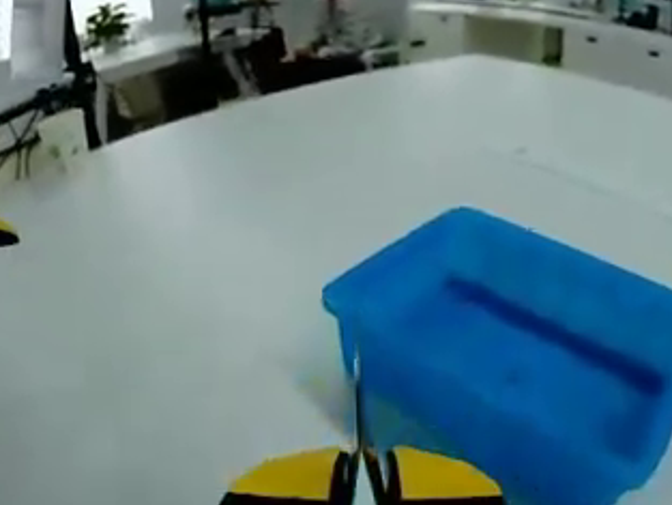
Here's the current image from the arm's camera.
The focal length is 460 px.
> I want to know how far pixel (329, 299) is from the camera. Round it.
Approximately 8 inches.
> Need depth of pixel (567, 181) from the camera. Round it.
Roughly 16 inches.
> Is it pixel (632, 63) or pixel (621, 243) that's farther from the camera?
Looks like pixel (632, 63).
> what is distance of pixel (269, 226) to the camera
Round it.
The depth is 15 inches.
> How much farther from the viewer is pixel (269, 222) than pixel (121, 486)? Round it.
About 8 inches.
